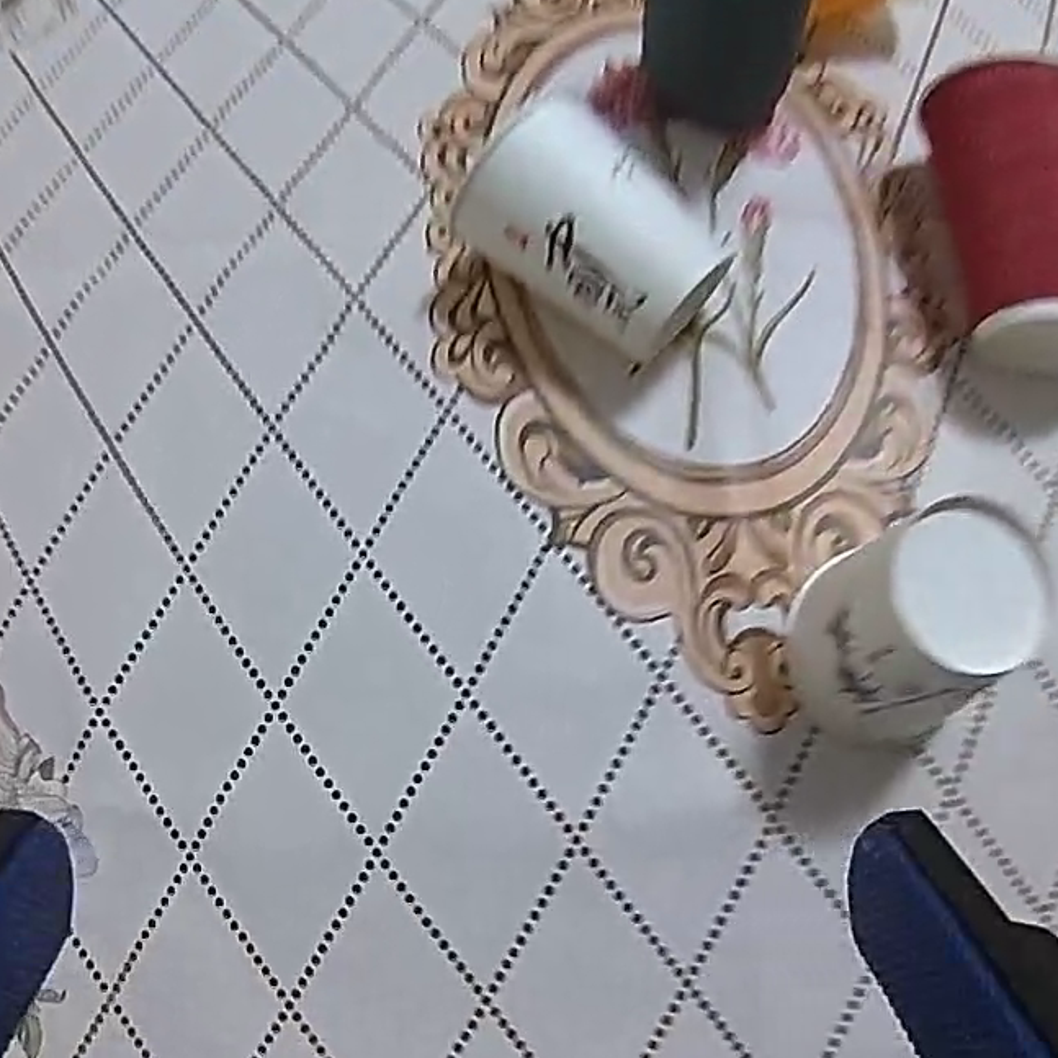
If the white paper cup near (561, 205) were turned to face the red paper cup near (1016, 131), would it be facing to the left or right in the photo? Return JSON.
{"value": "right"}
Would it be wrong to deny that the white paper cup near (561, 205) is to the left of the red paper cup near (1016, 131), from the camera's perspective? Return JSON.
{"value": "yes"}
